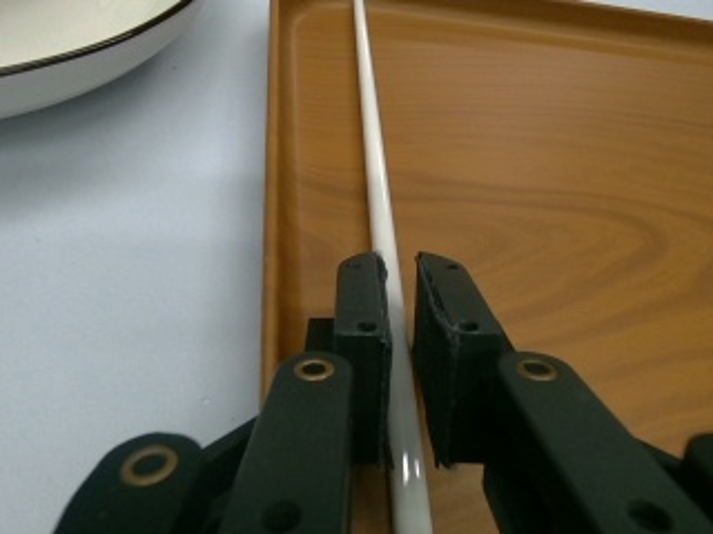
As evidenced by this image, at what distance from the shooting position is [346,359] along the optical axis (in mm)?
74

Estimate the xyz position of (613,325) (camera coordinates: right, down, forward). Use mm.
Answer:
(68, 16, 128)

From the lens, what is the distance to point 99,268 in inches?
4.43

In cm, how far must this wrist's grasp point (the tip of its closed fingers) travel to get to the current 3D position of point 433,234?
3.0

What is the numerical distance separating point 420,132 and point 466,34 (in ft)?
0.238

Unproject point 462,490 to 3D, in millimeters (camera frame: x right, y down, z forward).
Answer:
(19, 41, 87)

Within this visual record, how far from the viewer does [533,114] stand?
177 millimetres

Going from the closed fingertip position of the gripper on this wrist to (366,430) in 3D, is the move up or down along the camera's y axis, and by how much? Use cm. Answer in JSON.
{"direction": "down", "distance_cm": 1.8}

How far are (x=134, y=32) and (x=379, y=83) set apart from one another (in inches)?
3.25

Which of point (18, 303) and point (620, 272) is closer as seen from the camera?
point (18, 303)

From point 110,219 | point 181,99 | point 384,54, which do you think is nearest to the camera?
point 110,219

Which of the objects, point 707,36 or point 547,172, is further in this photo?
point 707,36

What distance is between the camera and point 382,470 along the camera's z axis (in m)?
0.083

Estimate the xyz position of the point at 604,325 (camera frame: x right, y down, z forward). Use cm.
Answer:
(6.5, 1.6, 12.8)

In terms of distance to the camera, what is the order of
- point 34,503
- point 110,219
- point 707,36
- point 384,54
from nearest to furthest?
point 34,503, point 110,219, point 384,54, point 707,36

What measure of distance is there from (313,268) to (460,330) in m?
0.055

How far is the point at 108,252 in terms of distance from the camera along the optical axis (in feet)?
0.378

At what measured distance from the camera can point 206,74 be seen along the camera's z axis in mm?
159

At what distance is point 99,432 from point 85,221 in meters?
0.054

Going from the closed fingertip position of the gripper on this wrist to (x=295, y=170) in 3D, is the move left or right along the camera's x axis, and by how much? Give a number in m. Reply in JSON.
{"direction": "left", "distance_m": 0.025}

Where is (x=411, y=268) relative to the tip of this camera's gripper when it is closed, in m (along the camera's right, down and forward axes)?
(0.005, -0.007, 0.001)

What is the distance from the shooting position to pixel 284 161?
137mm

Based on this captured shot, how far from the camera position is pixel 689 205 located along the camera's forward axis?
16.4 cm

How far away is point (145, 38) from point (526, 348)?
12.2 centimetres

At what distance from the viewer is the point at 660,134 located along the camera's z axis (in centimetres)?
18.6

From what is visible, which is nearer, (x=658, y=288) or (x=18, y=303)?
(x=18, y=303)

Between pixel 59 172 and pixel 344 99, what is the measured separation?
0.289ft
